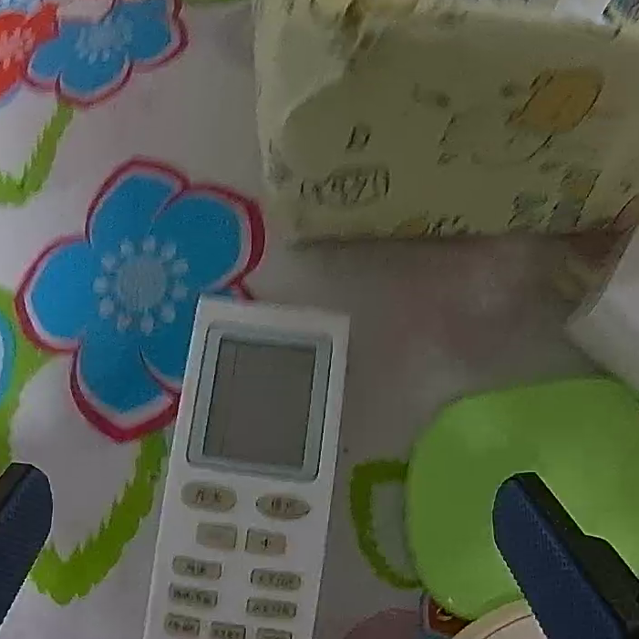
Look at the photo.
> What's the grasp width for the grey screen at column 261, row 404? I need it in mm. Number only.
26
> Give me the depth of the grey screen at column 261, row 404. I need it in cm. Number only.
14.9
